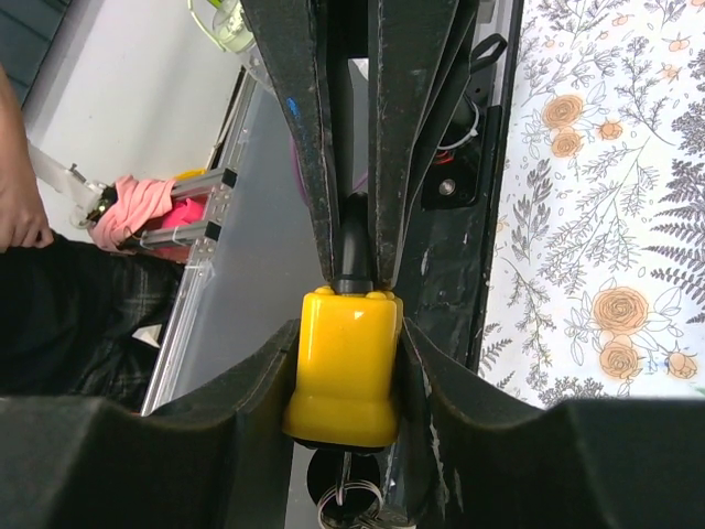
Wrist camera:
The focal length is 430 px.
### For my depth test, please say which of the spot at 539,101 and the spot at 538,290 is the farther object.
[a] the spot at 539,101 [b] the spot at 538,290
a

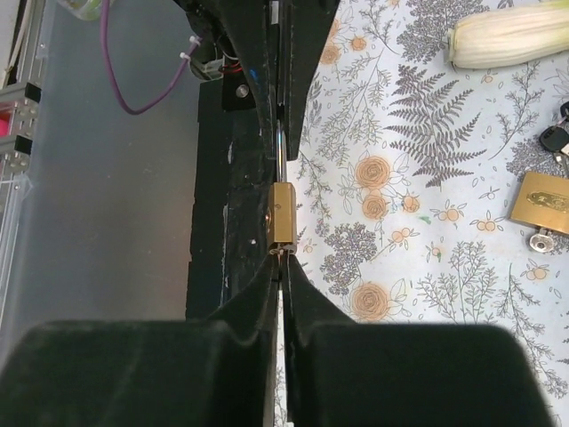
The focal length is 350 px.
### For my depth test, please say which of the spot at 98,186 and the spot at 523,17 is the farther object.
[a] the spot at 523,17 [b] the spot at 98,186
b

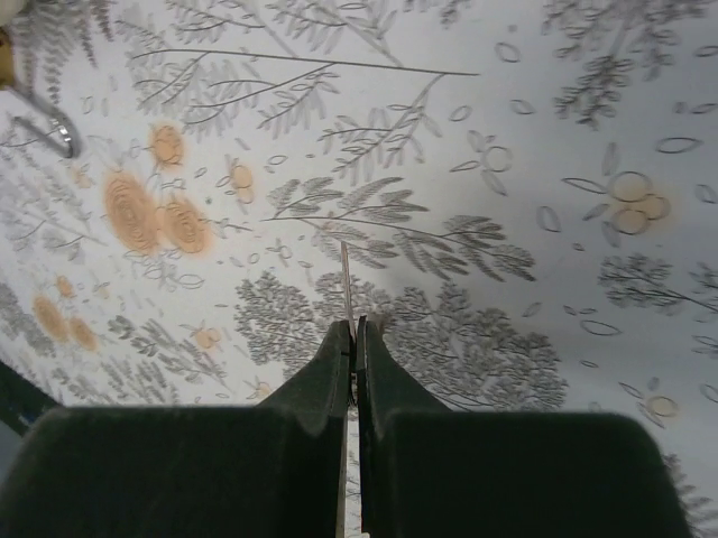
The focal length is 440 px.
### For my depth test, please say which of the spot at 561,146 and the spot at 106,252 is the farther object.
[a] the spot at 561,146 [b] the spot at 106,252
b

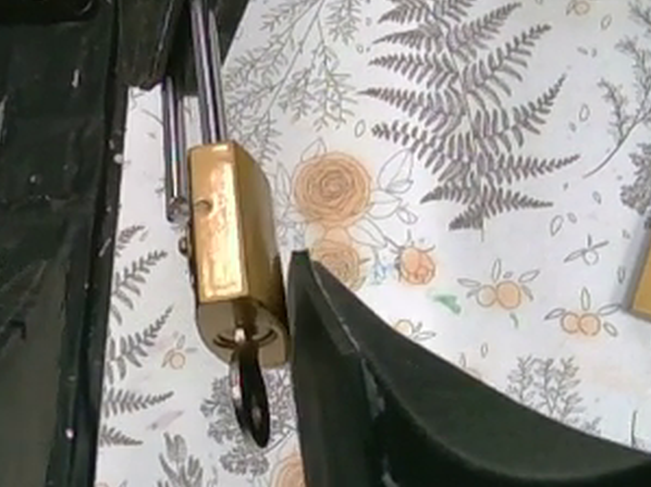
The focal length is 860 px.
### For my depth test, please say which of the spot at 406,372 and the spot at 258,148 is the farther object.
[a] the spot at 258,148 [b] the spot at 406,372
a

